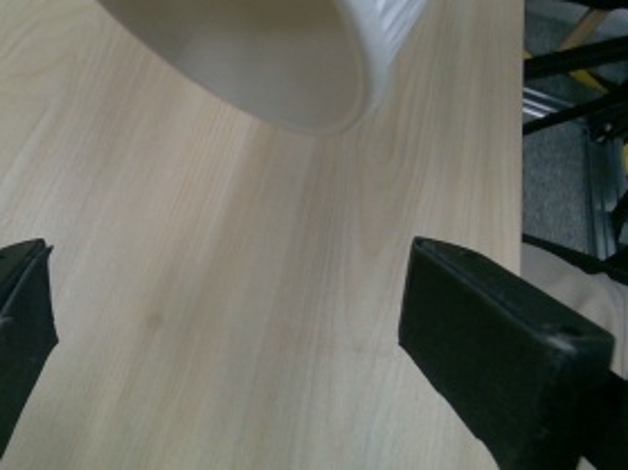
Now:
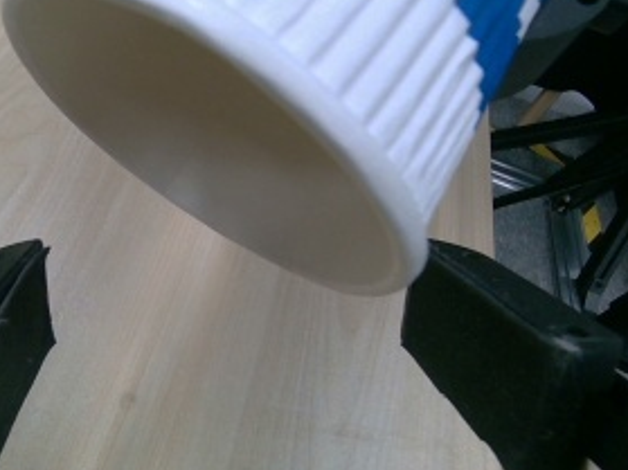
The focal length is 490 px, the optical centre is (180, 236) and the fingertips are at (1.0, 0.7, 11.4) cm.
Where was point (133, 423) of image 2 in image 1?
[161, 342]
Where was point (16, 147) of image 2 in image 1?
[36, 81]
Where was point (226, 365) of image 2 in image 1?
[249, 287]
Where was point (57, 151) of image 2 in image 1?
[76, 85]
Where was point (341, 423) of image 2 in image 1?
[361, 341]
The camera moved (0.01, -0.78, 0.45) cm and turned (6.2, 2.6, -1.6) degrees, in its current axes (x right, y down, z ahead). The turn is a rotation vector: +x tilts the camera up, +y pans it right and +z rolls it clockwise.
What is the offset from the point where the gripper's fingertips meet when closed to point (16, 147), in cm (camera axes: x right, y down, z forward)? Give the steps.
Same point in image 1: (36, 81)
Lens distortion: small
Corrected for the turn = (36, 81) rotated by (-6.2, -2.6, 1.6) degrees = (20, 132)
Parallax in y = 132 - 147 = -15 px
Pixels from centre = 132 - 236 = -104 px
Depth = (focal length * move down - pixels from centre * move ahead) / parallax = (490 * (-0.78) - (-104) * 0.45) / (-15) = (-382.2 - (-46.8)) / (-15) = -335.4 / (-15) = 22.4 cm
Right of the camera = (x - centre x) * depth / focal length = (16 - 180) * 22.4 / 490 = -7.5 cm
Down from the camera = (y - centre y) * depth / focal length = (147 - 236) * 22.4 / 490 = -4.1 cm
From the fingertips = (right, down, depth) - fingertips = (-7.5, -4.1, 22.4) - (1.0, 0.7, 11.4) = (-8.5, -4.8, 11.0) cm
Would closing now pinch that exact spot? no
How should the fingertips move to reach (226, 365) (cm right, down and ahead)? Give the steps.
Same point in image 1: (249, 287)
Lens distortion: small
Corrected for the turn = (249, 287) rotated by (-6.2, -2.6, 1.6) degrees = (225, 343)
Parallax in y = 343 - 365 = -22 px
Pixels from centre = 343 - 236 = 107 px
Depth = (focal length * move down - pixels from centre * move ahead) / parallax = (490 * (-0.78) - 107 * 0.45) / (-22) = (-382.2 - 48.15) / (-22) = -430.35 / (-22) = 19.6 cm
Right of the camera = (x - centre x) * depth / focal length = (226 - 180) * 19.6 / 490 = 1.8 cm
Down from the camera = (y - centre y) * depth / focal length = (365 - 236) * 19.6 / 490 = 5.2 cm
From the fingertips = (right, down, depth) - fingertips = (1.8, 5.2, 19.6) - (1.0, 0.7, 11.4) = (0.8, 4.5, 8.2) cm
Would closing now pinch that exact spot? no
